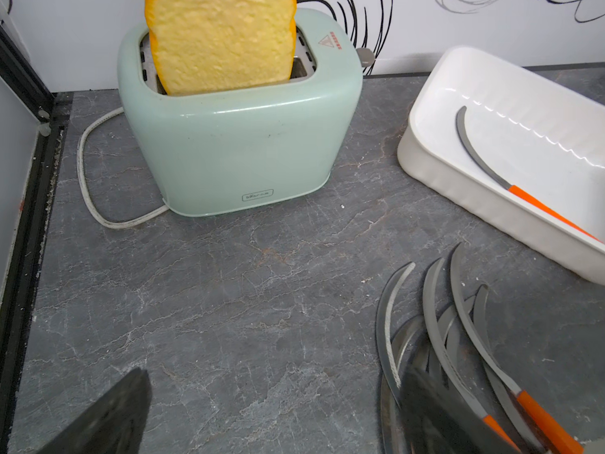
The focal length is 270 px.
How far back from the lens is the surface at 356,172? A rough figure will do.
Answer:
417 millimetres.
Figure out whether the surface at 294,432 or the surface at 442,243 is nearer the camera.
Answer:
It's the surface at 294,432.
Estimate the camera's range to the surface at 174,303. A rough figure will do.
Answer:
Looks like 296 millimetres.
What's the z-distance of the surface at 344,86 from the camera? A rough figure will do.
Answer:
251 millimetres or so.
Does the surface at 98,175 appear closer to the camera than the surface at 590,117 in this picture? Return a boolean.
Answer:
True
Please give distance of the surface at 294,432 from the surface at 344,86. A rough figure will do.
Answer:
The distance is about 313 millimetres.
